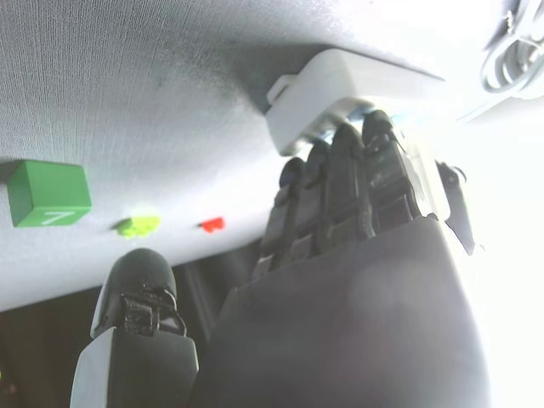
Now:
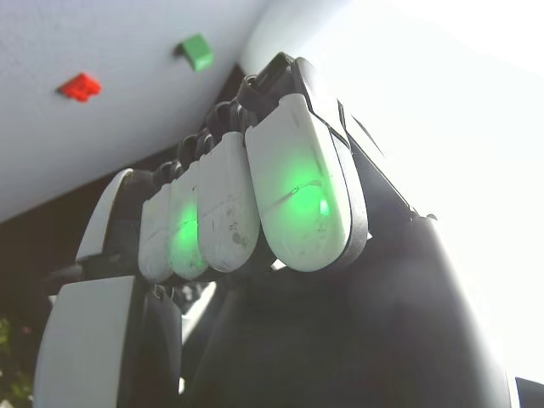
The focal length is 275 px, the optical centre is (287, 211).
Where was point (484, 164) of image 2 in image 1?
[522, 337]
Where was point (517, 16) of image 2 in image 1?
out of view
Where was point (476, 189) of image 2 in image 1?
[513, 358]
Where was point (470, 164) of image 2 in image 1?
[508, 334]
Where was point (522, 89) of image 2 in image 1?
out of view
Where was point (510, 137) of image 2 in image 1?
out of view
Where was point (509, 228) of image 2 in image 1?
out of view
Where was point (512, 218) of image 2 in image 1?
out of view
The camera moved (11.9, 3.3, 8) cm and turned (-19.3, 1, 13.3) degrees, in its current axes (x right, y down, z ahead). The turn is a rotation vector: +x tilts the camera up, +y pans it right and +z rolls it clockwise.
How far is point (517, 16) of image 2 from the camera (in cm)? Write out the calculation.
In image 1: out of view, so can't triangulate
Depth by eye ≈ 37.9 cm
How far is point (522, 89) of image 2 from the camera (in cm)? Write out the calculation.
In image 1: out of view, so can't triangulate
Depth by eye ≈ 41.1 cm
